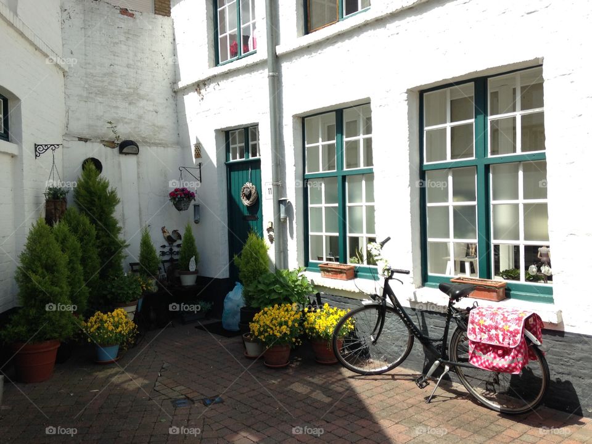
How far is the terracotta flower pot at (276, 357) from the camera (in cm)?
589.1
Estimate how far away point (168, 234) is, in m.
8.727
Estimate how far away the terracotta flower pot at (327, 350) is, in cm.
599.6
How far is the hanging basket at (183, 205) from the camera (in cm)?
848.8
